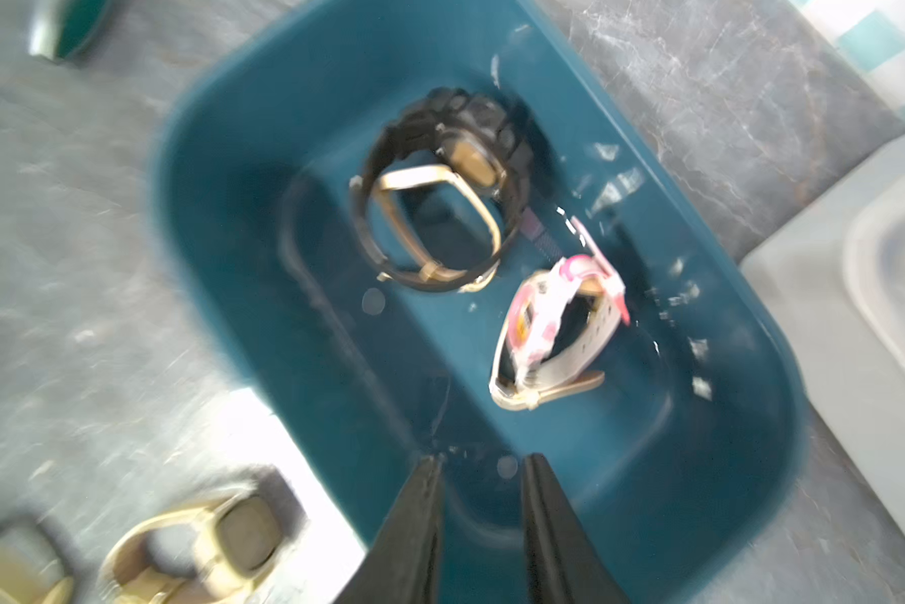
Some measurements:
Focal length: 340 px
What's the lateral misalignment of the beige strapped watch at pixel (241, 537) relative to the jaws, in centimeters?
11.1 left
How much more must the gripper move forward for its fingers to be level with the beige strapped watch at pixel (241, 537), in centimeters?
3.0
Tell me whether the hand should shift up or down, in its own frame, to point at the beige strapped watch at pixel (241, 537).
down
